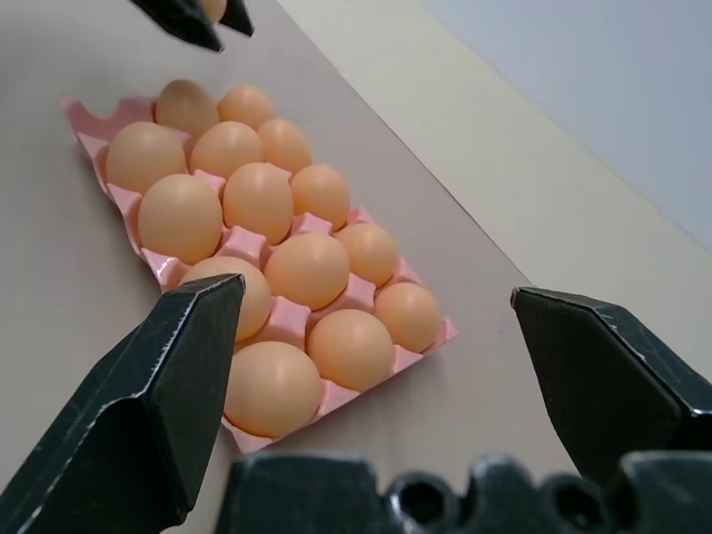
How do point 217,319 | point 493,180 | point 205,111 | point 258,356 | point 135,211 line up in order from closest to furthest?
point 217,319 → point 258,356 → point 135,211 → point 205,111 → point 493,180

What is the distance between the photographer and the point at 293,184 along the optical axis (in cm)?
27.4

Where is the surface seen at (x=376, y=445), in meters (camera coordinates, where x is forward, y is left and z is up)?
(0.212, -0.013, -0.087)

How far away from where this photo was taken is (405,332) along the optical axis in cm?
23.6

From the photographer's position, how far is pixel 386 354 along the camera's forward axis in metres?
0.209

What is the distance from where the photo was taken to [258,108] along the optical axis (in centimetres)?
30.8

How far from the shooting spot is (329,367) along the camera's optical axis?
199 millimetres

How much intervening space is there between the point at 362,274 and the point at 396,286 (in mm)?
21

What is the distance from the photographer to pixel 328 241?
230mm

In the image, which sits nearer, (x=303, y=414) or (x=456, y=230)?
(x=303, y=414)

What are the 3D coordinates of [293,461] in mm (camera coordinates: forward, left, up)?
(49, 6, -22)

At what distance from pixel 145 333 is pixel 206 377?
1.4cm

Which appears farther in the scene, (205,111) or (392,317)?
(205,111)

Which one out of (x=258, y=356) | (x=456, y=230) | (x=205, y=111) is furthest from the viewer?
(x=456, y=230)

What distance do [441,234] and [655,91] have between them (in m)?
0.442

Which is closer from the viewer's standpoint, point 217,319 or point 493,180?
point 217,319

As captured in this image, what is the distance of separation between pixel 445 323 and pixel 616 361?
208mm

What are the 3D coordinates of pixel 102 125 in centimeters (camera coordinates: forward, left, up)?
(27.0, 15.3, 8.7)

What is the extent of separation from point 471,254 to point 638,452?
0.301 m

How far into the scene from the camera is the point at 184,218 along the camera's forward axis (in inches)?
8.36

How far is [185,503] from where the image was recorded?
0.067 metres

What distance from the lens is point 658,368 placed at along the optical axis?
62 millimetres

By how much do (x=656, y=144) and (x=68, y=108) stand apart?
26.26 inches
